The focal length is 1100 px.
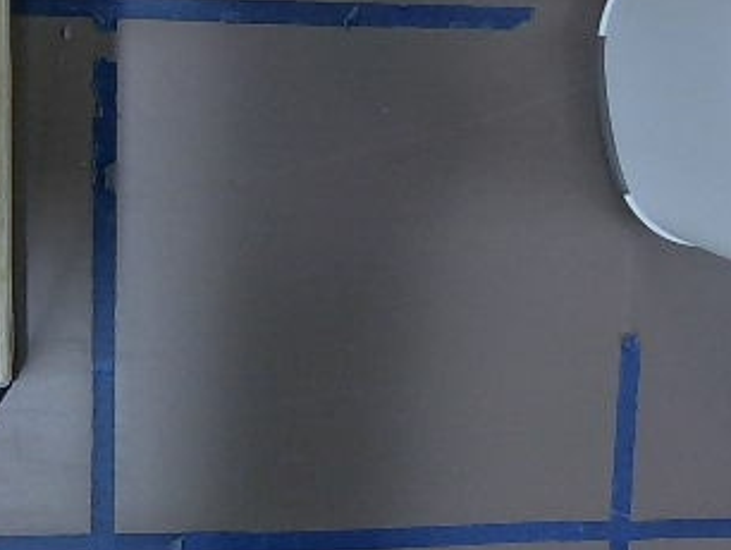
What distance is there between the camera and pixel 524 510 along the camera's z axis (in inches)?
20.65

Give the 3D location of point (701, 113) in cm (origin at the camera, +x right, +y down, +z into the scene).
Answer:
(11.8, -5.7, 38.5)

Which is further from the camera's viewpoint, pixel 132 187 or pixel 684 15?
pixel 132 187

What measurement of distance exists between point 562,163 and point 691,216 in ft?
0.262

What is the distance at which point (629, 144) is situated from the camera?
1.532 feet

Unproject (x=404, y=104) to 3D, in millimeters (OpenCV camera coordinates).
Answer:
(17, -74, 477)

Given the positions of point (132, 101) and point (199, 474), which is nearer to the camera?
point (132, 101)

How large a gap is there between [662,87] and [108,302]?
24.7cm

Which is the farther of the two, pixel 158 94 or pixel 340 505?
pixel 340 505

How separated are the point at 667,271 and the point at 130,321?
243 millimetres

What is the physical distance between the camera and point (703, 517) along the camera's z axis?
537mm

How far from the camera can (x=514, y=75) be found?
0.480 metres

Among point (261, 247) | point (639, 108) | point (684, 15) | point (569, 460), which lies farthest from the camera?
point (569, 460)

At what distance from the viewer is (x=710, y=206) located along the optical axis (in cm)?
40.0

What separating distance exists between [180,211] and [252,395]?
0.290 ft

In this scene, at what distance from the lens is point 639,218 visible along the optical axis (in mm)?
500

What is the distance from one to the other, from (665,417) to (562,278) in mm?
85

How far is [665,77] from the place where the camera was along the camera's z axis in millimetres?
413

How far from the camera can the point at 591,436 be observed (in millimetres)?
521

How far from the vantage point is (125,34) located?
455 mm

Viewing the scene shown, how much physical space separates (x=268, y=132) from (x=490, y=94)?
99 mm

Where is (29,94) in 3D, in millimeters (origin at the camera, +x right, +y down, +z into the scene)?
(-139, -75, 455)

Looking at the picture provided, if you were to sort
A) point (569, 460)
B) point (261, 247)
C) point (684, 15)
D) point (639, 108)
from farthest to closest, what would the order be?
point (569, 460)
point (261, 247)
point (639, 108)
point (684, 15)
